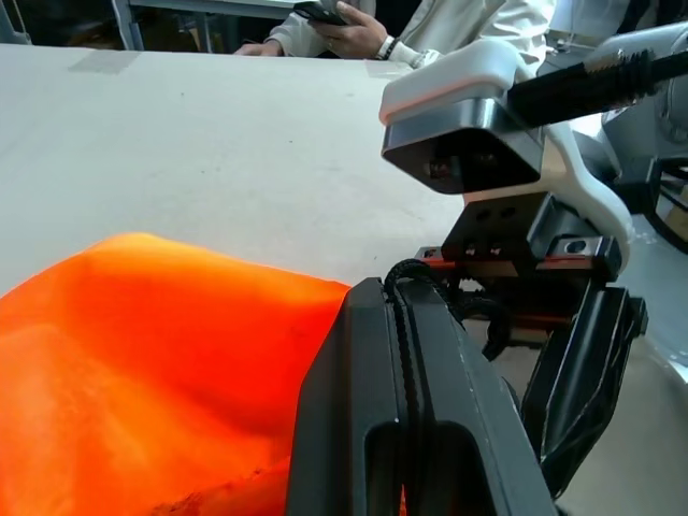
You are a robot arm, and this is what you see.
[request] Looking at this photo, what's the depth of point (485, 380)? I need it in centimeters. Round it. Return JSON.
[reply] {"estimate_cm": 7}
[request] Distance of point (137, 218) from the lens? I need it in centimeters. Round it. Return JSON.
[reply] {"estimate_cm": 26}
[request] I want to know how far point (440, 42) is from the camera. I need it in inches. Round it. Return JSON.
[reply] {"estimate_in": 32}
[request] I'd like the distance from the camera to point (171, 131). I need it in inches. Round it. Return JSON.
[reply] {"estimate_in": 14}
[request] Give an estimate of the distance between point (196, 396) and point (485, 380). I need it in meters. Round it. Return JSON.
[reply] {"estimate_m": 0.11}
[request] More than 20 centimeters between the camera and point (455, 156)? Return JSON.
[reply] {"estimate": false}
